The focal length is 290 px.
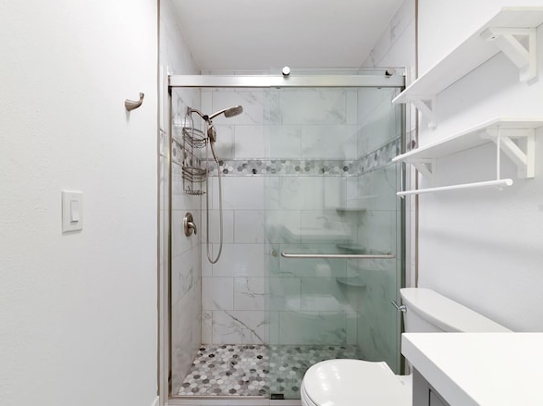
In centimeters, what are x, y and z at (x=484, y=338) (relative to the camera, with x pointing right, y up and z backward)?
(43, -27, -57)

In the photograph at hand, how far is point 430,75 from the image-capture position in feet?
3.75

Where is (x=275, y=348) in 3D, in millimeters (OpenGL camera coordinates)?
(22, -841, -1683)

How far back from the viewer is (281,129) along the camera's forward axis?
1656mm

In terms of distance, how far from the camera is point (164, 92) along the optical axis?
1648 mm

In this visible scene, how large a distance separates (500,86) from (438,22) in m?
0.58

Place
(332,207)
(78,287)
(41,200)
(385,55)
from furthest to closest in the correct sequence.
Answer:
1. (385,55)
2. (332,207)
3. (78,287)
4. (41,200)

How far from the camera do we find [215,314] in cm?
252

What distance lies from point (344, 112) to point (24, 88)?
137 cm

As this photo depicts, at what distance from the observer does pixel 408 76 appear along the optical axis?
62.9 inches

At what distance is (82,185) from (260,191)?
166 centimetres

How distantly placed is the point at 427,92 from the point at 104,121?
1.32m

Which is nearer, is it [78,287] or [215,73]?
[78,287]

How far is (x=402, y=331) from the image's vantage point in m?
1.55

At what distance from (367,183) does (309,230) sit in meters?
0.42

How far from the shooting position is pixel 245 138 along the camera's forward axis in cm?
252

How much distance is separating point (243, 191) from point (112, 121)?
147cm

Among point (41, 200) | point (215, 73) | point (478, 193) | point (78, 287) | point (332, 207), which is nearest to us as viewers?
point (41, 200)

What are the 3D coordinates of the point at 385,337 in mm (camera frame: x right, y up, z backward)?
(641, -755, -1626)

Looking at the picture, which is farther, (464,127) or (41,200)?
(464,127)

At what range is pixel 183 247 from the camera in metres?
2.00

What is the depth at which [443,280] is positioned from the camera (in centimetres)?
127

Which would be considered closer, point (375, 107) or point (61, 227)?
point (61, 227)
